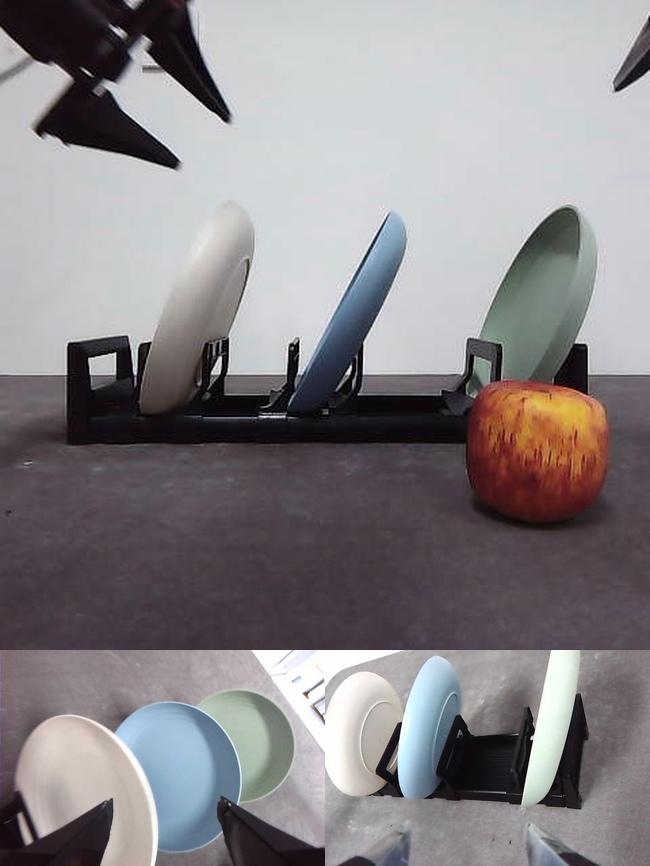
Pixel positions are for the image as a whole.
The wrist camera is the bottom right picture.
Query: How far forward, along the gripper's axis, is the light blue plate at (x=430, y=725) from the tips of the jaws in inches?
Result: 7.5
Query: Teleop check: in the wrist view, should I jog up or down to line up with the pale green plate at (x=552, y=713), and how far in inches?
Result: 1.7 up
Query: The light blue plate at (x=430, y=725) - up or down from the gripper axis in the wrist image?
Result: up
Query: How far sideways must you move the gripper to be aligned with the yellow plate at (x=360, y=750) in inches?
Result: 6.4 to the left
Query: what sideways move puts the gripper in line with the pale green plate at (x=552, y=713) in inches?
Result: 2.6 to the right
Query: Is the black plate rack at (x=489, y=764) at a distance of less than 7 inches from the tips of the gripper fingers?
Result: no
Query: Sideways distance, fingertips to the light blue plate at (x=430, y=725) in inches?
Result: 1.7 to the left
